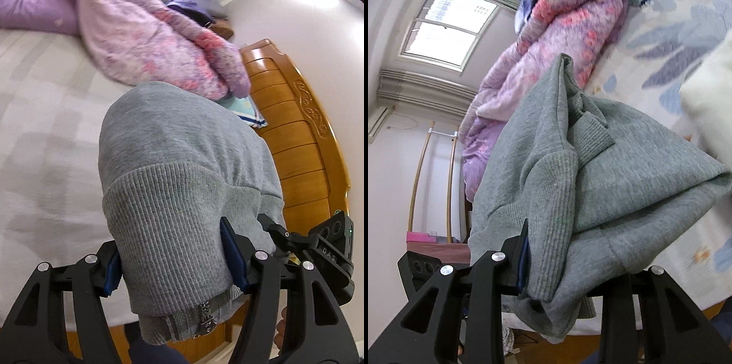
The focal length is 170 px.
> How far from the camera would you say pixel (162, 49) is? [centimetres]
Approximately 51.4 cm.
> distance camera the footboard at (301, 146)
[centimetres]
Approximately 91.0 cm.
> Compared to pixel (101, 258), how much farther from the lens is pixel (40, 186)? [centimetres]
Approximately 20.2 cm.
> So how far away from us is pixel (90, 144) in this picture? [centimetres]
Approximately 39.0 cm.
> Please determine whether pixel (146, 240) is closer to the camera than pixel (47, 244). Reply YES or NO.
YES.
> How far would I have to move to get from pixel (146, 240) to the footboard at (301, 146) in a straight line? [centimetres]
Approximately 118.0 cm.
